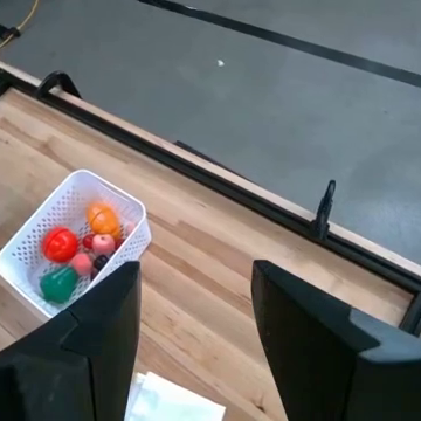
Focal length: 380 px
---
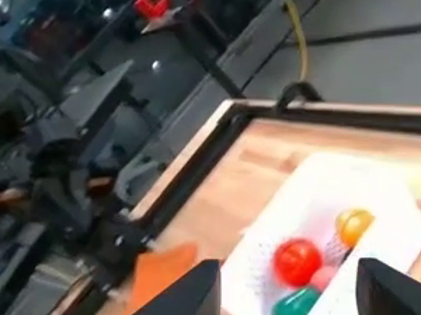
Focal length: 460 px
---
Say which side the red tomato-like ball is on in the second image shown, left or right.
right
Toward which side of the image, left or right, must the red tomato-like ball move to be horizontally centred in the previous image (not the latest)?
right
